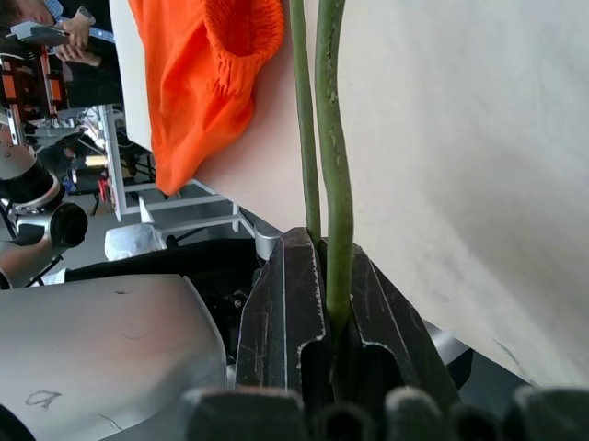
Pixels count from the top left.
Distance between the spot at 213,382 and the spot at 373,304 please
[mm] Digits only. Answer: 265
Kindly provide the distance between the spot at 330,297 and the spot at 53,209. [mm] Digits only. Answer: 518
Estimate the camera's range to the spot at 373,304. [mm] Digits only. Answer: 64
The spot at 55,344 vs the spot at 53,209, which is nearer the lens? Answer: spot at 55,344
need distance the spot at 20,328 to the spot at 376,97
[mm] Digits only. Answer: 306
